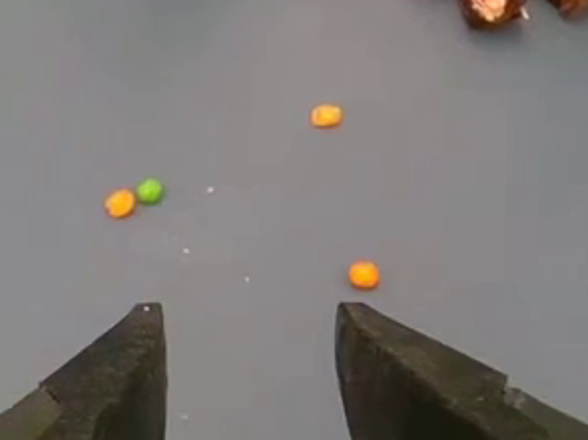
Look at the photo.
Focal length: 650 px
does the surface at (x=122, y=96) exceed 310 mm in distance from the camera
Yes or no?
yes
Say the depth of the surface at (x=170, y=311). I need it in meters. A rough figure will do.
around 0.31 m
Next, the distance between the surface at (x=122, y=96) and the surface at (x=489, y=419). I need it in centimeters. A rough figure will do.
around 38 cm
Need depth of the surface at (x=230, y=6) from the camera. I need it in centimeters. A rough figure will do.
around 47 cm
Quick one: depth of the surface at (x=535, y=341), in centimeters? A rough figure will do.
around 31 cm
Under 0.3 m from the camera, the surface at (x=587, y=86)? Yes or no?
no
